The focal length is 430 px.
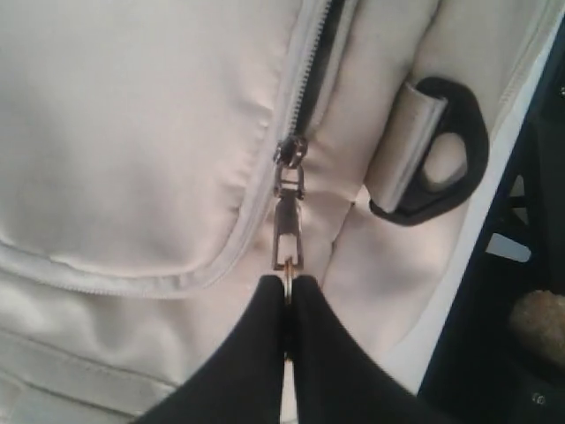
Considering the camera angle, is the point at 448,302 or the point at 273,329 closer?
the point at 273,329

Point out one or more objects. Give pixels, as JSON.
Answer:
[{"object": "slider", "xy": [290, 159]}]

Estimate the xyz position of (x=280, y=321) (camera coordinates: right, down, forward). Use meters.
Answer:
(0.000, 0.028, 0.095)

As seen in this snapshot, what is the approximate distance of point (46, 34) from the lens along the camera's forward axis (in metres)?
0.199

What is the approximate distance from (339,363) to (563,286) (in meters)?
0.392

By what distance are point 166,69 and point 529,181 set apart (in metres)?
0.320

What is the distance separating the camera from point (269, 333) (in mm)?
87

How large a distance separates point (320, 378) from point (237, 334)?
2.0 cm

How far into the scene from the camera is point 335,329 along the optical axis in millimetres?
87

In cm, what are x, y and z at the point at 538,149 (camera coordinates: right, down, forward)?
(21.6, -3.6, 36.8)

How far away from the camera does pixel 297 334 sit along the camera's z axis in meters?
0.092

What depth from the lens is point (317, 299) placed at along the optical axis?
10.0 cm

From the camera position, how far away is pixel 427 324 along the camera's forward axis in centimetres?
32.7

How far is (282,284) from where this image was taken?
109mm

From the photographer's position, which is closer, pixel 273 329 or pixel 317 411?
pixel 317 411

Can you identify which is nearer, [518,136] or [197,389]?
[197,389]

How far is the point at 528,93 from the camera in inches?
14.38

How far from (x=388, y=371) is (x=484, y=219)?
135mm
